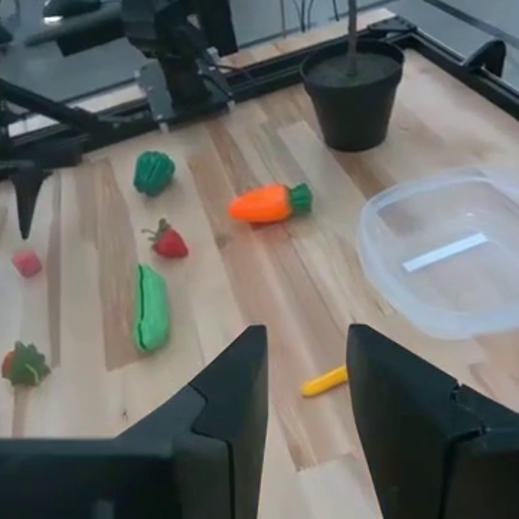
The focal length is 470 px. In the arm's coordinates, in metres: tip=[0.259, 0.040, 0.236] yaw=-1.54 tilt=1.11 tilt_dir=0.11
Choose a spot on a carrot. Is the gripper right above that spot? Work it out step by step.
Carrot: at (273, 202)
Spot straight below the gripper: below the image
Error right in the image: about -0.037 m
Error up in the image: about 0.329 m
Image right, in the arm's axes = (cos(yaw), sin(yaw)) = (cos(-1.54), sin(-1.54)) = (0.031, -1.000)
Image up, in the arm's axes = (-sin(yaw), cos(yaw)) = (1.000, 0.031)
Move = error right * image right + error up * image up = -0.037 * (0.031, -1.000) + 0.329 * (1.000, 0.031) = (0.328, 0.047) m
Goal = tip + move = (0.259, 0.040) + (0.328, 0.047) = (0.587, 0.087) m
Distance to move = sqrt(0.328^2 + 0.047^2) = 0.331 m
Lined up (within 0.02 m)? 0.331 >= 0.02, so no
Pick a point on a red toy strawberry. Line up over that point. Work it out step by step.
Red toy strawberry: at (167, 240)
Spot straight below the gripper: below the image
Error right in the image: about -0.153 m
Error up in the image: about 0.299 m
Image right, in the arm's axes = (cos(yaw), sin(yaw)) = (cos(-1.54), sin(-1.54)) = (0.031, -1.000)
Image up, in the arm's axes = (-sin(yaw), cos(yaw)) = (1.000, 0.031)
Move = error right * image right + error up * image up = -0.153 * (0.031, -1.000) + 0.299 * (1.000, 0.031) = (0.294, 0.162) m
Goal = tip + move = (0.259, 0.040) + (0.294, 0.162) = (0.553, 0.202) m
Distance to move = sqrt(0.294^2 + 0.162^2) = 0.336 m
Already lined up (within 0.02 m)? 0.336 >= 0.02, so no
